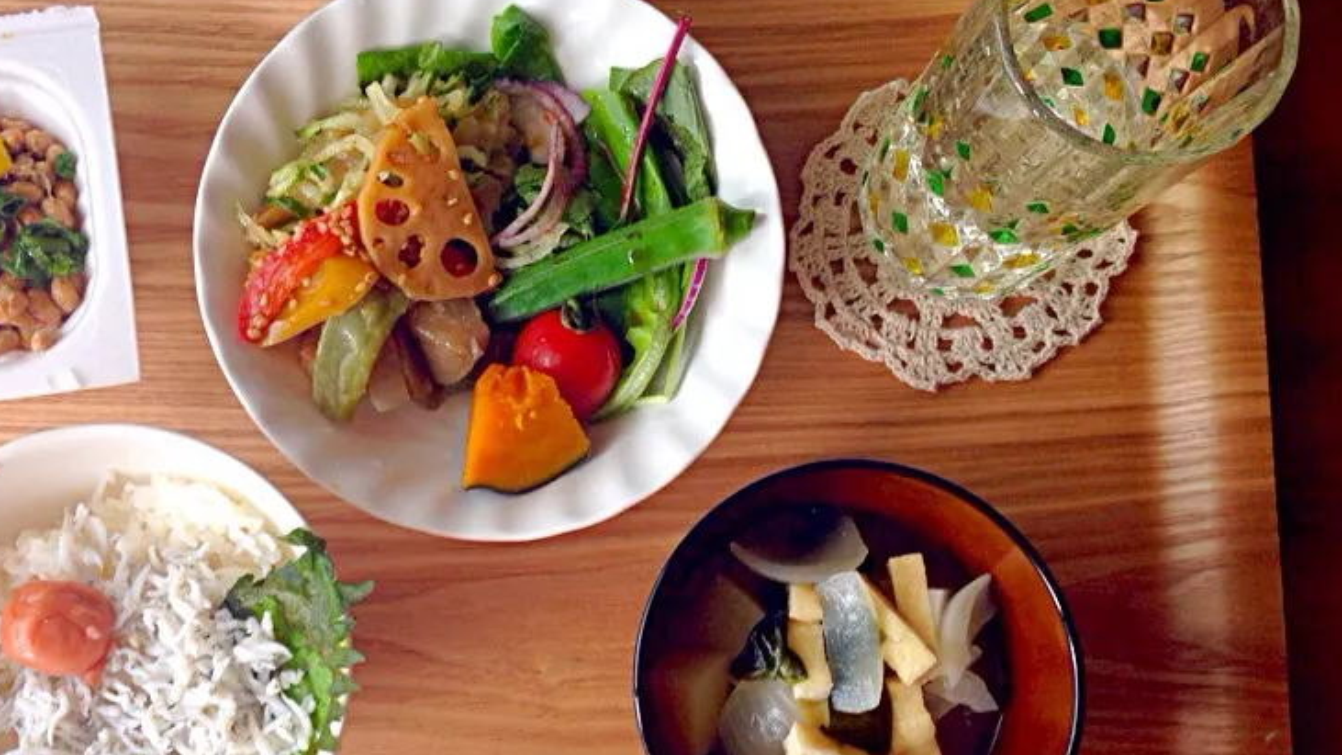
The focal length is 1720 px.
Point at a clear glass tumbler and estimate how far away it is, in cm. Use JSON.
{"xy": [1084, 83], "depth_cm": 45.1}
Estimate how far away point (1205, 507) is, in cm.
47.1
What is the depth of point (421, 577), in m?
0.46
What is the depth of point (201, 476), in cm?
44.7
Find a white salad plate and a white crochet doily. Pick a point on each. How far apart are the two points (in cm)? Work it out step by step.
White salad plate: at (432, 439), depth ≈ 46.6 cm
White crochet doily: at (924, 315), depth ≈ 46.5 cm
Offset in the image plane ≈ 13.7 cm
Depth offset = 46.6 - 46.5 = 0.1 cm
Distance = sqrt(offset in the image plane^2 + depth offset^2) = sqrt(13.7^2 + 0.1^2) = 13.7 cm
